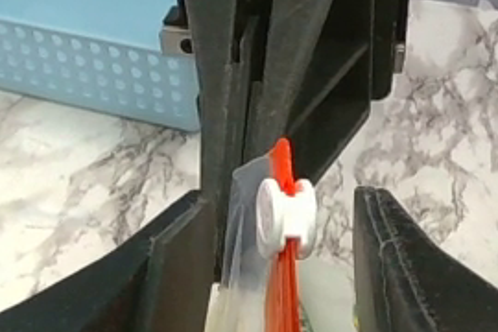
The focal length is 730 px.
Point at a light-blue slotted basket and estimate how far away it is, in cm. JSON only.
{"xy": [48, 2], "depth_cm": 67.5}
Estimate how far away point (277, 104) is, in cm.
17.2
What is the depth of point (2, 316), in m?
0.08
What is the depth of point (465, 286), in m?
0.09
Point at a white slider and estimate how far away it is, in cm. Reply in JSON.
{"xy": [286, 216], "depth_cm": 14.4}
